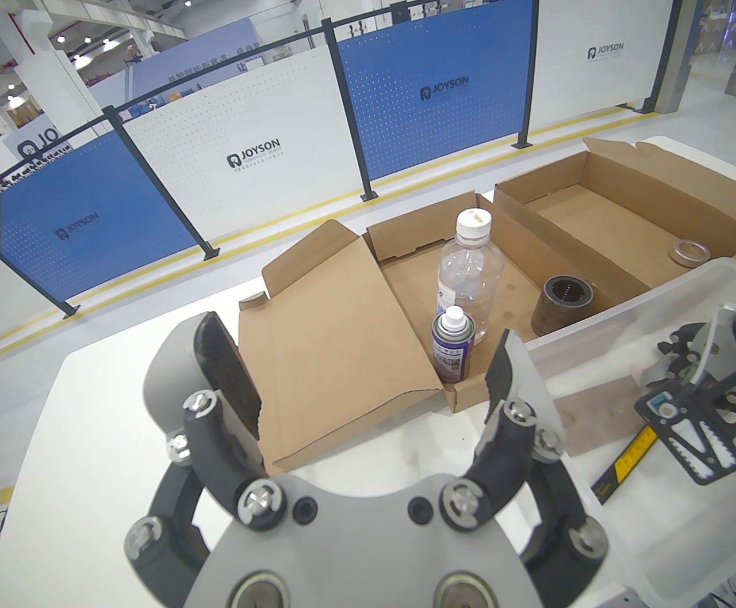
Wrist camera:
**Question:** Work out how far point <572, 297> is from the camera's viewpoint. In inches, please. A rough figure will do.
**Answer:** 13 in

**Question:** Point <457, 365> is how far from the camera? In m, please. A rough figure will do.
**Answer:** 0.31 m

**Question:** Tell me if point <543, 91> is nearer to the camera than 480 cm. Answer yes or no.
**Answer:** Yes

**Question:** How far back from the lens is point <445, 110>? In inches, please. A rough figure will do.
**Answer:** 82 in

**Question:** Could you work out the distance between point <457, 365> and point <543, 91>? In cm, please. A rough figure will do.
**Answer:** 297 cm

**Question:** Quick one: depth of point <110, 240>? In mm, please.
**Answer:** 2132 mm

